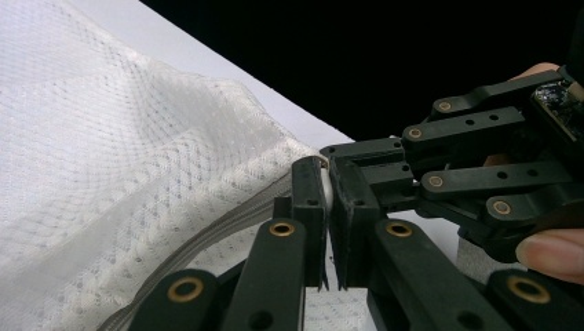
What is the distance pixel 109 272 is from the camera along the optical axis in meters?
0.090

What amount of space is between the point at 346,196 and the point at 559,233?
91 millimetres

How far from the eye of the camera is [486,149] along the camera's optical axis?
13.9 cm

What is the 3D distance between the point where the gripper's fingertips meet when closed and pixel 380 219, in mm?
42

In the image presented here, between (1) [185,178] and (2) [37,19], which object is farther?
(2) [37,19]

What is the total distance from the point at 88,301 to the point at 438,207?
12.4 cm

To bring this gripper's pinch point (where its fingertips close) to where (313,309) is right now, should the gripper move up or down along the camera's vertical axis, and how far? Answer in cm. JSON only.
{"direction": "down", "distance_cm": 7.1}

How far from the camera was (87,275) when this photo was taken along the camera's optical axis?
9.0 centimetres

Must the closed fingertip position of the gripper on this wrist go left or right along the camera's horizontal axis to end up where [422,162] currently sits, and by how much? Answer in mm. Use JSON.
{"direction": "right", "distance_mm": 53}

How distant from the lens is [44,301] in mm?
85

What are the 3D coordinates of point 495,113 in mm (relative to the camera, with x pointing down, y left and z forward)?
(-24, -93, 136)

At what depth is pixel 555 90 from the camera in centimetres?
13.0

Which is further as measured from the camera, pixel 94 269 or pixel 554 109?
pixel 554 109

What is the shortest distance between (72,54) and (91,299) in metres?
0.232

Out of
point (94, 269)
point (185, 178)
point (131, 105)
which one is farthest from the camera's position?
point (131, 105)

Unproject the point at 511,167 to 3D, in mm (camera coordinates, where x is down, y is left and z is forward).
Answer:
(1, -87, 117)

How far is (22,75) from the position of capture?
0.201 metres

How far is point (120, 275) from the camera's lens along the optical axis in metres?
0.090

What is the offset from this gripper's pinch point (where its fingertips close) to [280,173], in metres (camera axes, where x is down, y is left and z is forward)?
(-0.005, 0.014, -0.007)

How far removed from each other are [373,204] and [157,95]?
197mm

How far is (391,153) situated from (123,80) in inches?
8.57

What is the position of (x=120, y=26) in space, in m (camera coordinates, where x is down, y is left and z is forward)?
(-0.140, 0.174, 0.300)

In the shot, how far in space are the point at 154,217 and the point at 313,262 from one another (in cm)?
5.8

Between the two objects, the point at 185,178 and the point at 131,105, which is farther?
the point at 131,105

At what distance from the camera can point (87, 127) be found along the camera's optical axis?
191 mm

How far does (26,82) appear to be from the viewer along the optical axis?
19.9cm

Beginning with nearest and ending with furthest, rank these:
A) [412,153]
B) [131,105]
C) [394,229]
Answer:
[394,229]
[412,153]
[131,105]
